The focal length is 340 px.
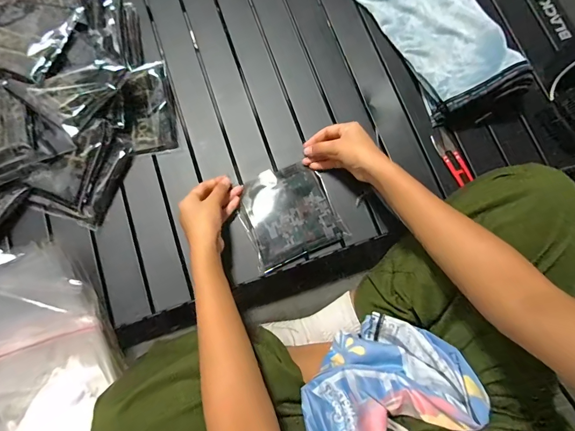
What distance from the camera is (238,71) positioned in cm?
58.3

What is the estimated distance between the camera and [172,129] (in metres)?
0.55

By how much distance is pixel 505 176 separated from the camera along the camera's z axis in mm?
424

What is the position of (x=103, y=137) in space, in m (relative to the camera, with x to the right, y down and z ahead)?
(-0.269, -0.114, 0.502)

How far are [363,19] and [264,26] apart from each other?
17.3cm

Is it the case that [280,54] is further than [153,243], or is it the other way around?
[280,54]

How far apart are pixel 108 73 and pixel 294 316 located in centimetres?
45.9

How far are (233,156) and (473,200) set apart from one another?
0.35 meters

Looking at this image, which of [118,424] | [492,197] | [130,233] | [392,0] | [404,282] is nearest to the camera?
[118,424]

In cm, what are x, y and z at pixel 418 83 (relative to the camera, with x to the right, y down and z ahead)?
(21.7, -22.0, 57.1)

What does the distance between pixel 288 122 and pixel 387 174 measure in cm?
19.9

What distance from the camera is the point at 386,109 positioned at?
569 mm

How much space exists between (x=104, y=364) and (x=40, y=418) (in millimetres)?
92

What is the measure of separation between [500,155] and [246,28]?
0.47 metres

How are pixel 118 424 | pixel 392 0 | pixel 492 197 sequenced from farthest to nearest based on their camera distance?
1. pixel 392 0
2. pixel 492 197
3. pixel 118 424

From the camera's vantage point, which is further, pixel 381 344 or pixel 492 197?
pixel 381 344

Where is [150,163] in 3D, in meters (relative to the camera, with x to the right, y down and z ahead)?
(-0.215, -0.081, 0.538)

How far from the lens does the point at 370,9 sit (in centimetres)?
60.1

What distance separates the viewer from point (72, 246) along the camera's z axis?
499 mm

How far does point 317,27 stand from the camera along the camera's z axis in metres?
0.60

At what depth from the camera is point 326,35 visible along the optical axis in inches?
23.52

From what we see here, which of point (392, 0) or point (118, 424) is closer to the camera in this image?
point (118, 424)

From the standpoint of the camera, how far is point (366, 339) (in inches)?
18.86
